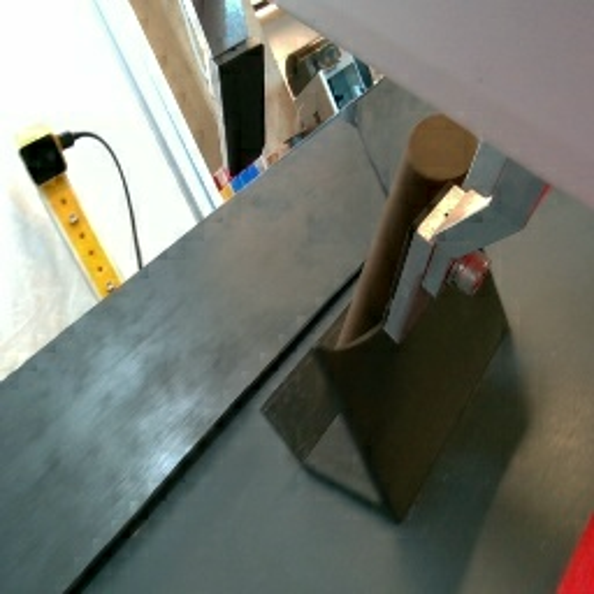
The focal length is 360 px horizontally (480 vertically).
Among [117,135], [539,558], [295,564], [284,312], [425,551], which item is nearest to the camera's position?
[539,558]

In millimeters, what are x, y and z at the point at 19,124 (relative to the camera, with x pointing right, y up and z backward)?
(-361, 176, -481)

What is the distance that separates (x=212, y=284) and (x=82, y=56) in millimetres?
331

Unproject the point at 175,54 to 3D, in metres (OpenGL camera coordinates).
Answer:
(-0.999, 1.600, -3.135)

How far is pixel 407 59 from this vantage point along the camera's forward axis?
7.2cm

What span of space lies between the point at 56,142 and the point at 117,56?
0.157m

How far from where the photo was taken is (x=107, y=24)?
52.6cm

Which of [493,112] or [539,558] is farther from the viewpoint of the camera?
[539,558]

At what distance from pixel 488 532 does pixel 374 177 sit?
45.7cm

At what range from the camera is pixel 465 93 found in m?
0.068

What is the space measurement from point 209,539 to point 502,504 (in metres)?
0.181

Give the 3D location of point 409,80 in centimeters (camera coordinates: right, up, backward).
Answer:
(2.4, 3.4, -7.4)

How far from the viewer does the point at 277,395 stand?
24.9 centimetres

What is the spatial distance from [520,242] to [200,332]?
31.4 centimetres

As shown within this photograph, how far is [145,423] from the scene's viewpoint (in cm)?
35.6

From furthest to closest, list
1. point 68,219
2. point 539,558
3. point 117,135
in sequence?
1. point 117,135
2. point 68,219
3. point 539,558

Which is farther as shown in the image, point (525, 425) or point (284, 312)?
point (284, 312)

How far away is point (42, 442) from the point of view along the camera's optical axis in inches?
13.74

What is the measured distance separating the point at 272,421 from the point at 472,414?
120mm

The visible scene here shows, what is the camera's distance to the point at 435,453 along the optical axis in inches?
7.06

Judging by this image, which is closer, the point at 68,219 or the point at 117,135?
the point at 68,219

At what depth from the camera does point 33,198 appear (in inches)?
19.19

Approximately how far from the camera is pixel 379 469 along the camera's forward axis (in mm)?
162
